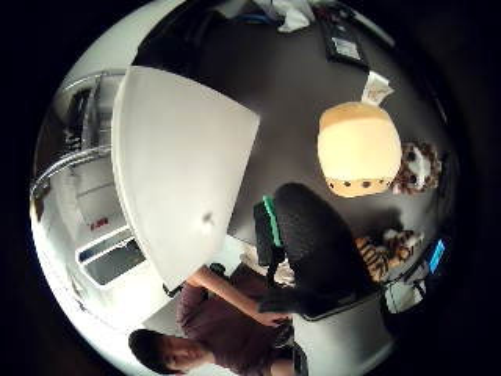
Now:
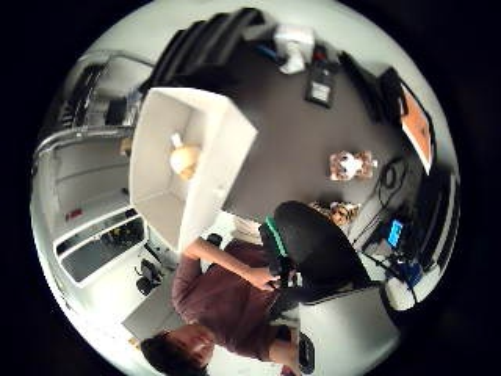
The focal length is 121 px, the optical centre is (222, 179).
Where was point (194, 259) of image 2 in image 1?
[198, 287]
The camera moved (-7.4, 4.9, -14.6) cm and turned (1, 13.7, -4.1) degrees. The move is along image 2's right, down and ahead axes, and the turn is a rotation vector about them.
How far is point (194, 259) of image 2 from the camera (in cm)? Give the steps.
In image 1: (198, 287)
Lens distortion: too large to triangulate
Estimated depth: about 45.4 cm
